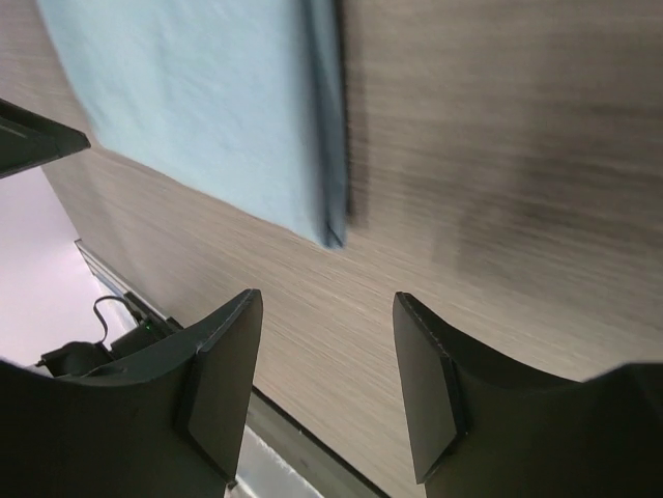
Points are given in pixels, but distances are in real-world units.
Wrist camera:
How long would a straight line from the spot at (319,375) to the spot at (83,214) be? 47.1cm
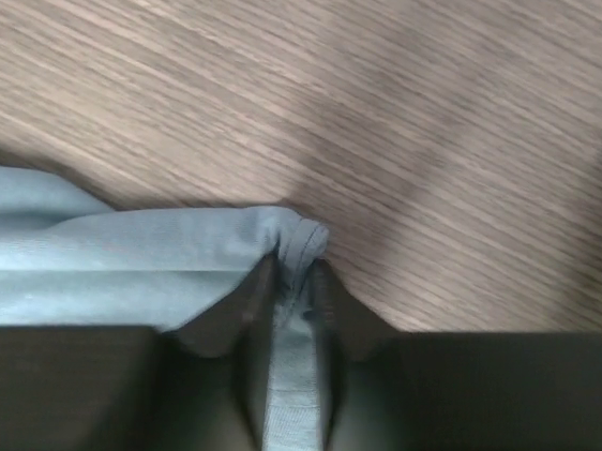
How long would a straight line from the spot at (199,267) to the spot at (313,122) be? 6.4cm
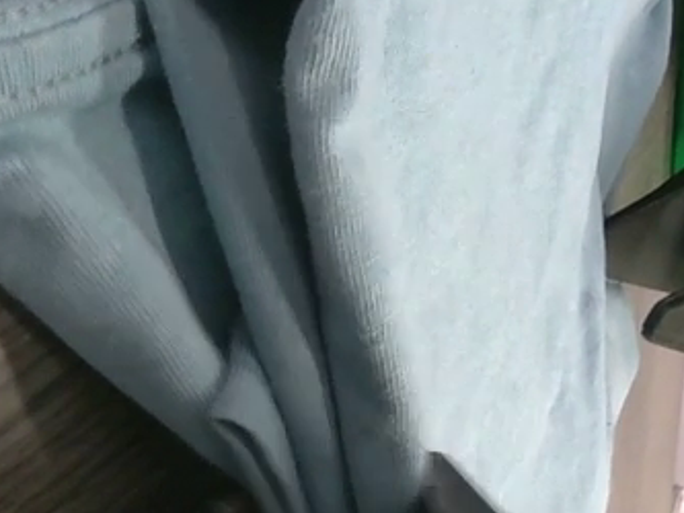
How long would a straight line from the spot at (9,479) to the spot at (204,249) be? 3.9cm
